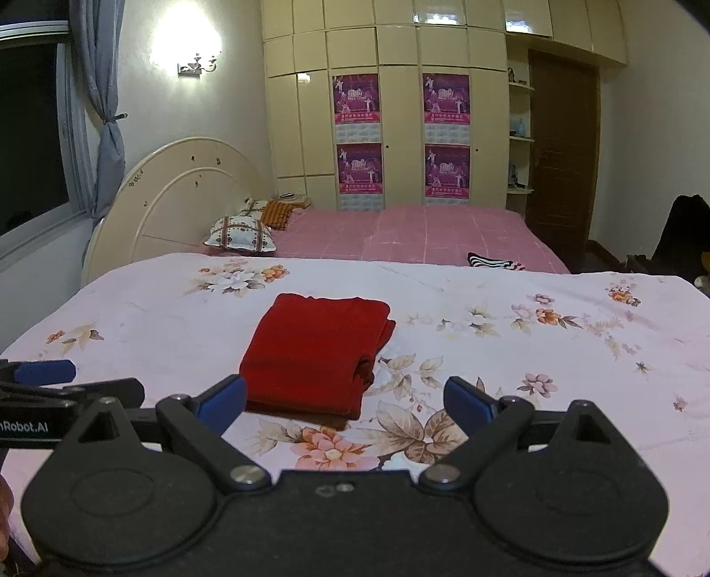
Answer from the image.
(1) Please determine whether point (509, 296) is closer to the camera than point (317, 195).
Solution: yes
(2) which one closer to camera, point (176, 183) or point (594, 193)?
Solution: point (176, 183)
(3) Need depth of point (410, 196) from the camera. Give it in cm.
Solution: 271 cm
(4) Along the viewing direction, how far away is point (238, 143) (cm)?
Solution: 217 cm
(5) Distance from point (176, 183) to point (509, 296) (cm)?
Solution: 169 cm
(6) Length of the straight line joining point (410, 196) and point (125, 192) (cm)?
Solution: 221 cm
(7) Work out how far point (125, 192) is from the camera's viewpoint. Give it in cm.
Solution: 120 cm
